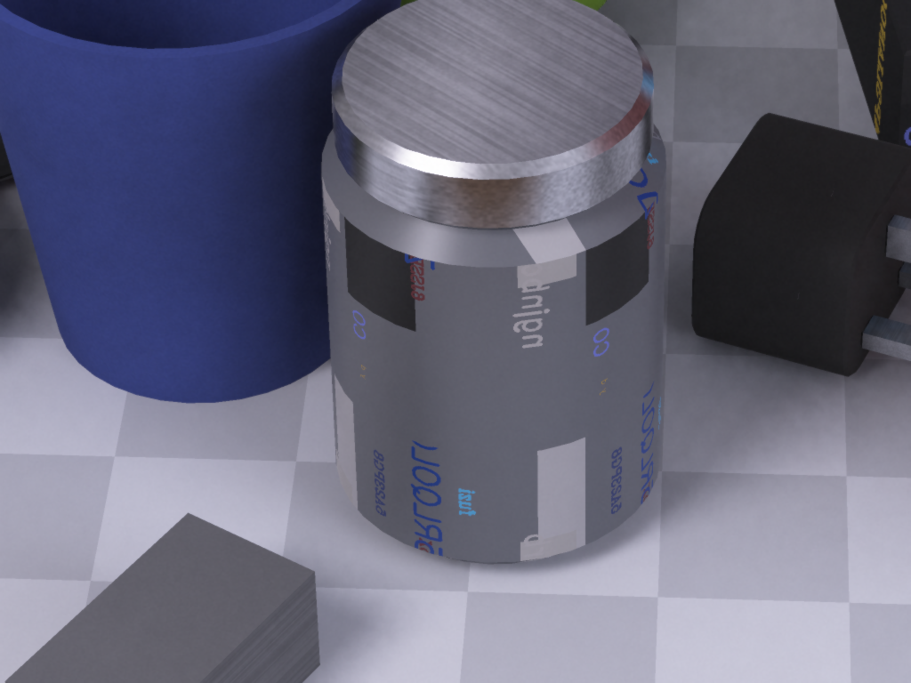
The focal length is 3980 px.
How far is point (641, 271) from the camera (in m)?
0.740
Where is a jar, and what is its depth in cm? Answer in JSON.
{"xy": [495, 277], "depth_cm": 72.2}
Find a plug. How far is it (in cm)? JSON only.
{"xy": [806, 247], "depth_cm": 79.7}
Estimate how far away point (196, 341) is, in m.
0.800
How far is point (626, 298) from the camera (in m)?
0.739
